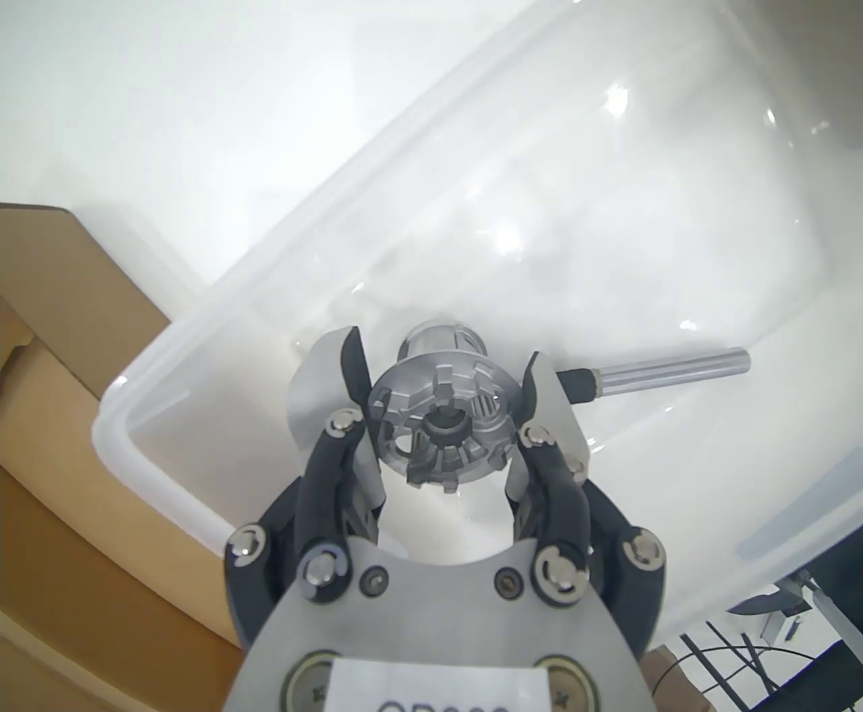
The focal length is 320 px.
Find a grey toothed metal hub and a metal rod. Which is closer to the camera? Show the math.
Grey toothed metal hub: at (445, 406), depth ≈ 12.1 cm
Metal rod: at (729, 362), depth ≈ 17.3 cm
Comparison: 12.1 < 17.3
Answer: grey toothed metal hub
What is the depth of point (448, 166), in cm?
14.7
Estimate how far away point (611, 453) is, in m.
0.202
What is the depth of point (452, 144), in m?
0.144
